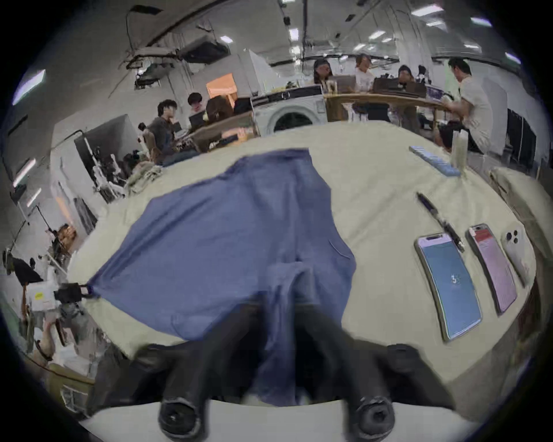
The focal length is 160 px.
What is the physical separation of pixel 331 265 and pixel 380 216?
12.6 centimetres

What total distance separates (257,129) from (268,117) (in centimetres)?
14.6

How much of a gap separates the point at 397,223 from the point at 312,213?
5.66 inches

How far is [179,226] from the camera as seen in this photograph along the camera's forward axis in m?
0.344

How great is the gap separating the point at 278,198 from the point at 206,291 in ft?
0.685

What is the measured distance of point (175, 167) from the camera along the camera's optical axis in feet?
3.298

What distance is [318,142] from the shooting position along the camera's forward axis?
577mm

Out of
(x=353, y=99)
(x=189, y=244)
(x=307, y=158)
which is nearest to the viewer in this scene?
(x=189, y=244)

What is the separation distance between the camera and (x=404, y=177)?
0.290m

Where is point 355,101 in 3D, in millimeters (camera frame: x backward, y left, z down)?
(-977, -628, -953)

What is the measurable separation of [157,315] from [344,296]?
248mm

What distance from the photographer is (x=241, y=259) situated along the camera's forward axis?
9.24 inches

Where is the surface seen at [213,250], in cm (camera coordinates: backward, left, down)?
(-26.2, 10.6, 5.0)

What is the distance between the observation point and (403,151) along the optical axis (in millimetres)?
393

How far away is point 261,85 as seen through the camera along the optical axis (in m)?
4.531

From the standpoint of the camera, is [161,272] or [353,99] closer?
[161,272]

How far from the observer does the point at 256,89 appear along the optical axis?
14.771 ft

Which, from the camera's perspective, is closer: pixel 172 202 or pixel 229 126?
pixel 172 202

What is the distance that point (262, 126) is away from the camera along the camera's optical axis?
124.6 cm

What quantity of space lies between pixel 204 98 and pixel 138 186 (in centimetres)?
605.2

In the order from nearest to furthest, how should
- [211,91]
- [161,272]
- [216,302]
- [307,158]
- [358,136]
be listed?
1. [216,302]
2. [161,272]
3. [307,158]
4. [358,136]
5. [211,91]

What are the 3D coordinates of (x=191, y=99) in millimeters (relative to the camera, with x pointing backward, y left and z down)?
(-1613, 1144, -1647)

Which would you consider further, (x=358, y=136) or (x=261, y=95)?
(x=261, y=95)
